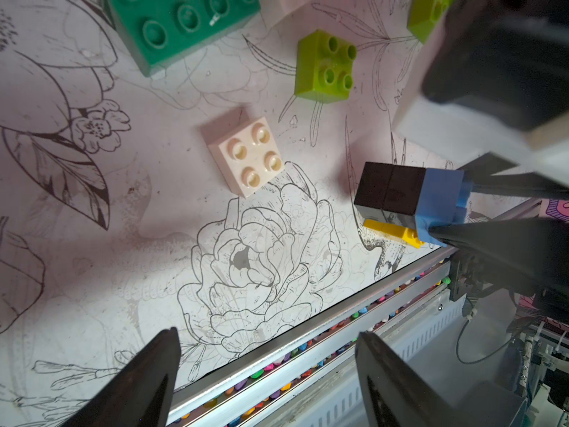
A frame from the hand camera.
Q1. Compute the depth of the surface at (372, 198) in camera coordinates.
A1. 17.1 centimetres.

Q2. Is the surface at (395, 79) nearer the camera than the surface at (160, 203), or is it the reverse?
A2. The surface at (160, 203).

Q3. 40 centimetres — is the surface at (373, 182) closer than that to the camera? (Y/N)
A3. Y.

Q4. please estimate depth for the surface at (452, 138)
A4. 7.1 centimetres.

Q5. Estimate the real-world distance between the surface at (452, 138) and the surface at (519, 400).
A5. 69.7 centimetres.

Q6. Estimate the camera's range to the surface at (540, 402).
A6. 93.7 centimetres.

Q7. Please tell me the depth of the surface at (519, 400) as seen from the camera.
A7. 50.3 centimetres.

